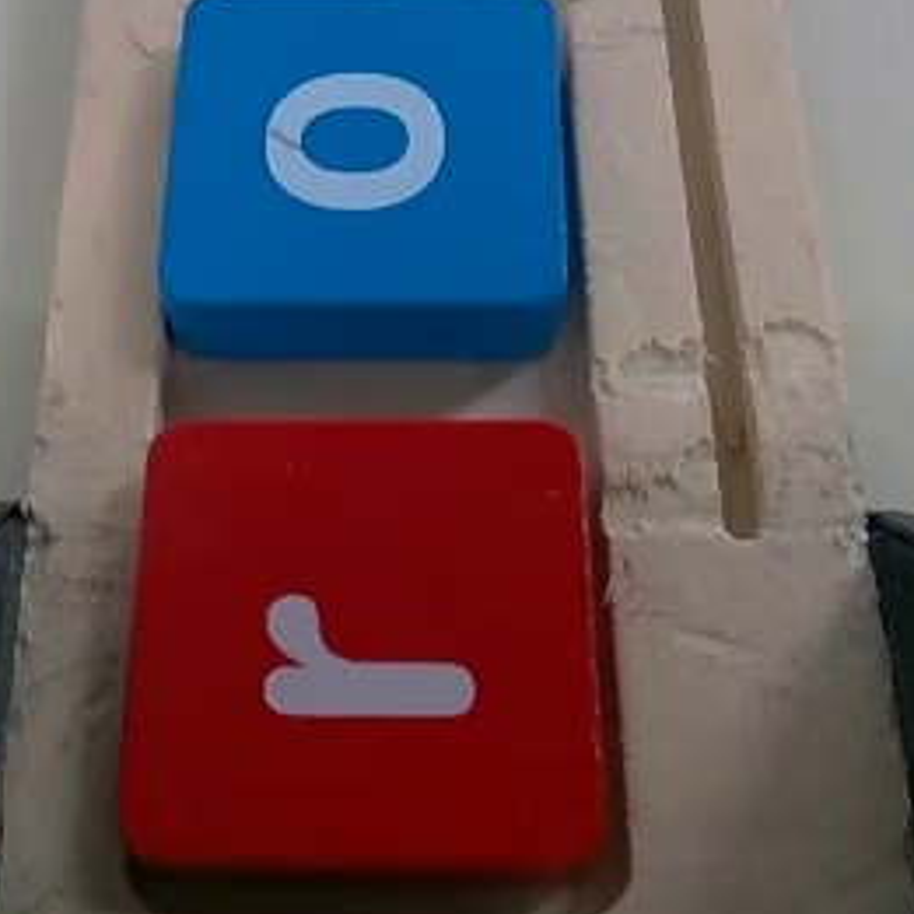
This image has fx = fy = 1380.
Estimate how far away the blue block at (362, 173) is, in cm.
10.5
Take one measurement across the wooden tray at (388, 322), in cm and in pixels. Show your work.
Actual span ~ 6.0 cm
Opposite edges: (50, 322), (835, 322)
Span in pixels = 835 - 50 = 785 px
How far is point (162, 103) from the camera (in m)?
0.12
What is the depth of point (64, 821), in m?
0.09
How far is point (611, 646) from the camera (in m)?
0.09
